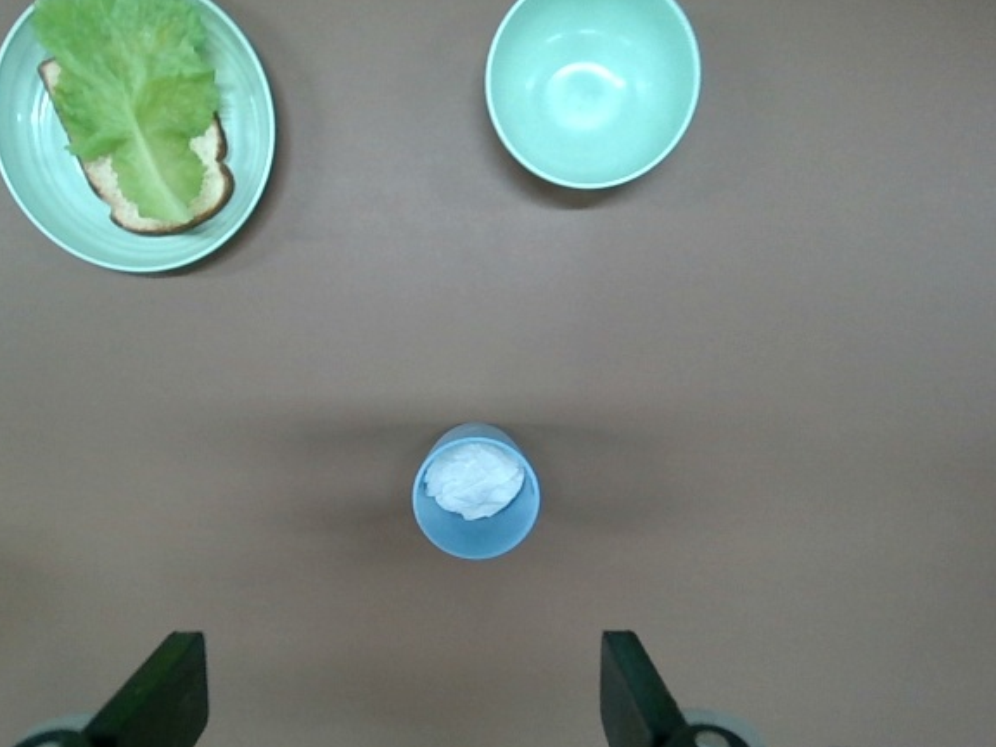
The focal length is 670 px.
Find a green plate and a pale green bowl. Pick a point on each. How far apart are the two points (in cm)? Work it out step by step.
Green plate: pixel (45, 178), depth ≈ 48.2 cm
Pale green bowl: pixel (593, 56), depth ≈ 45.8 cm
Gap across the image ≈ 40.0 cm
Depth gap = 48.2 - 45.8 = 2.4 cm
Total distance = √(gap across the image² + depth gap²) = √(40.0² + 2.4²) = 40.1 cm
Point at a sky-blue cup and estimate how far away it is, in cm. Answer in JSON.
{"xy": [490, 536], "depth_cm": 46.0}
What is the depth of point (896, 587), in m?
0.534
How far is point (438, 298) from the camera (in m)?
0.503
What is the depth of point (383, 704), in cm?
56.2
